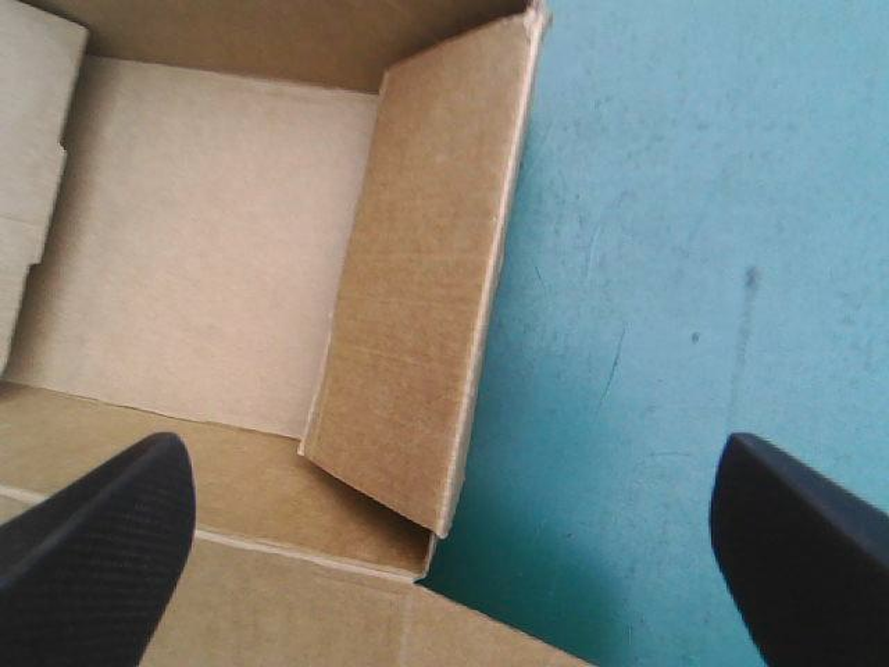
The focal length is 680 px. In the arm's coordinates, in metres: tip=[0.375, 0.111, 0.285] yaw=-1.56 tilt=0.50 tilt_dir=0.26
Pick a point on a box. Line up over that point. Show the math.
Box: at (264, 277)
Where the gripper would land: (498, 424)
Gap right in the picture ≈ -0.117 m
Gap up in the picture ≈ 0.068 m
Picture right, in the arm's axes = (cos(yaw), sin(yaw)) = (cos(-1.56), sin(-1.56)) = (0.011, -1.000)
Picture up, in the arm's axes = (-sin(yaw), cos(yaw)) = (1.000, 0.011)
Move = gap right × picture right + gap up × picture up = -0.117 × (0.011, -1.000) + 0.068 × (1.000, 0.011) = (0.067, 0.118) m
New position = tip + move = (0.375, 0.111) + (0.067, 0.118) = (0.442, 0.229) m
Length of the move = √(0.067² + 0.118²) = 0.136 m
Lined up before the move (within 0.02 m)? 0.136 ≥ 0.02, so no
